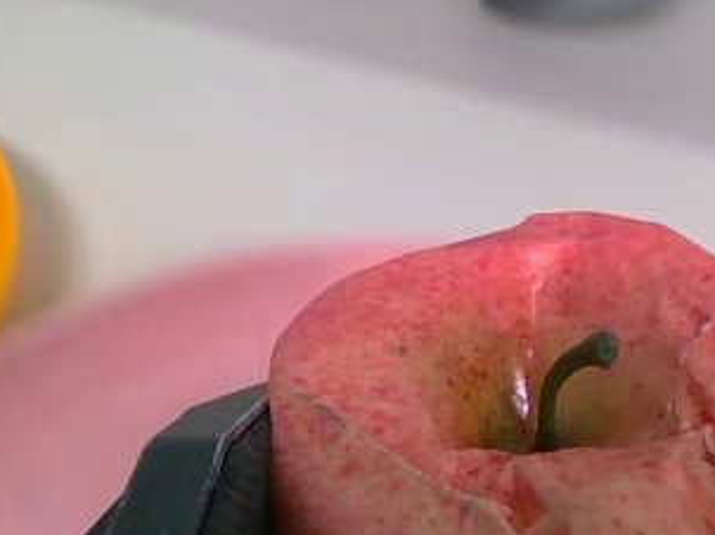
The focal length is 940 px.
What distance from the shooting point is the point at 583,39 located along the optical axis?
32.7 cm

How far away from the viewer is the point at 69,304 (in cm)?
21.9

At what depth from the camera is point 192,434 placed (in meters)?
0.080

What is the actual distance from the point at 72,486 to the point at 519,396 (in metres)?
0.104

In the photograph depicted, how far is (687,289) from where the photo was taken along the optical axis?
0.095m

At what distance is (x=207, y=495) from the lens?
72 millimetres

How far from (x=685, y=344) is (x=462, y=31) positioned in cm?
25.7

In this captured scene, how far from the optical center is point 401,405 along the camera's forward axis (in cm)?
8.5

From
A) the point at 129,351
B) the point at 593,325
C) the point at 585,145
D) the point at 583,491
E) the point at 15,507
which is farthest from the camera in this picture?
the point at 585,145

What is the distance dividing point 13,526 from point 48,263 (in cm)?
8.1

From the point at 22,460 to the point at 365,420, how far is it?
0.373 feet

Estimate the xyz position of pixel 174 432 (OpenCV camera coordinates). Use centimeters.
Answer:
(-1.6, 1.4, 8.2)

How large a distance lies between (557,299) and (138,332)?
0.116 meters

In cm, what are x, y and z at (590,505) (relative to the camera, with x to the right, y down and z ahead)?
(1.9, 1.9, 7.4)

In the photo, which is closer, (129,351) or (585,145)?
(129,351)

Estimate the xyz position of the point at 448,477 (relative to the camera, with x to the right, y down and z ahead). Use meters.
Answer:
(0.008, 0.018, 0.077)

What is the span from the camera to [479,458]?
0.260ft

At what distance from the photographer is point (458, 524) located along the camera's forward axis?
73 millimetres

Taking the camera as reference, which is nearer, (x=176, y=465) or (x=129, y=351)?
(x=176, y=465)

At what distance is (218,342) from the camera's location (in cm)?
19.8

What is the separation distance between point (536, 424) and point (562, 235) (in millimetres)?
23

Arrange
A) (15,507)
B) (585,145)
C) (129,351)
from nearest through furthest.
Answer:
(15,507)
(129,351)
(585,145)
